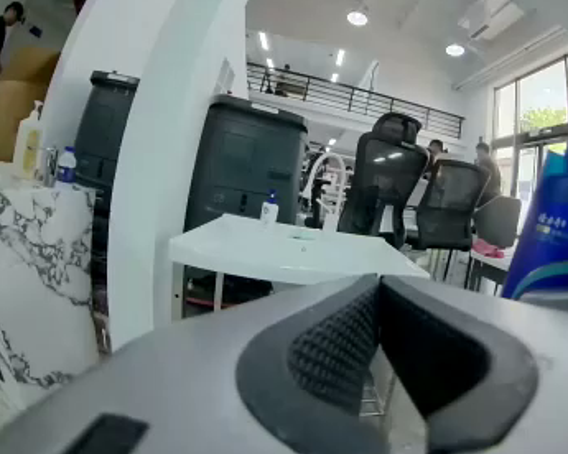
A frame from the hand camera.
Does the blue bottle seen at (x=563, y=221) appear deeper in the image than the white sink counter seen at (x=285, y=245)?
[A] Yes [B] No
[B] No
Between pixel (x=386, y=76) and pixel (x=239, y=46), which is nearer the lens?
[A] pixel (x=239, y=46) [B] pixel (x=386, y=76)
[A] pixel (x=239, y=46)
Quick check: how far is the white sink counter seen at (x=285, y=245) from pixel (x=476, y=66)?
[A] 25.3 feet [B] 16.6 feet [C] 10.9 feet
[A] 25.3 feet
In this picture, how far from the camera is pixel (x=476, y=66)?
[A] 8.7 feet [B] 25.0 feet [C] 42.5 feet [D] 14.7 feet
[D] 14.7 feet
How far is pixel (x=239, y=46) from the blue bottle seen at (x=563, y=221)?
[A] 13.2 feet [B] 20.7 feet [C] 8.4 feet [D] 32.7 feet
[A] 13.2 feet
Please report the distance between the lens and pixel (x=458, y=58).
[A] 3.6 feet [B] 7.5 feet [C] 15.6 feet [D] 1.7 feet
[C] 15.6 feet
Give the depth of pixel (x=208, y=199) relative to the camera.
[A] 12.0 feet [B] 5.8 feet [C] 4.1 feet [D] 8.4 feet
[C] 4.1 feet
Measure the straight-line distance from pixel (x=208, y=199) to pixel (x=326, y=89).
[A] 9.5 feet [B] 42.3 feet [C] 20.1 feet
[C] 20.1 feet
